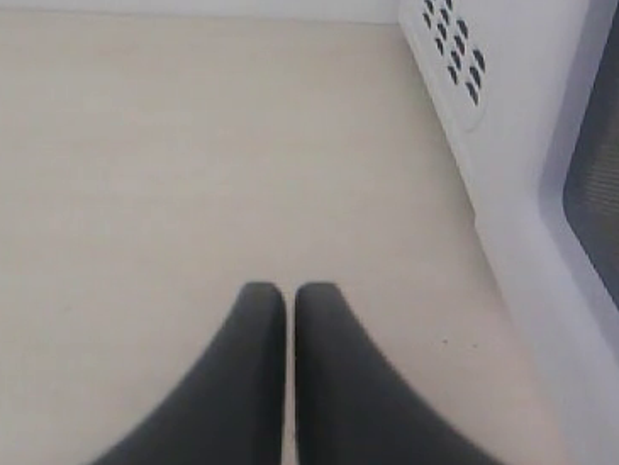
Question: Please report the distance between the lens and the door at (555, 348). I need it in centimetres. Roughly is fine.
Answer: 37 cm

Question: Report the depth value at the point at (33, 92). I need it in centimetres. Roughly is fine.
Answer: 56 cm

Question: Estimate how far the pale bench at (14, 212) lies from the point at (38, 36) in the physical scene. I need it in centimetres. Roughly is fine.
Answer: 23 cm

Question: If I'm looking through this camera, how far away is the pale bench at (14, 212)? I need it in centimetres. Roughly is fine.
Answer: 45 cm

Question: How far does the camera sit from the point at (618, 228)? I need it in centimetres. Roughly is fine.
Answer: 32 cm

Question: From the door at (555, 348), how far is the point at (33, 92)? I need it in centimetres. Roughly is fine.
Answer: 38 cm

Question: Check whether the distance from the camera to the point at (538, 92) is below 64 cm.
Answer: Yep

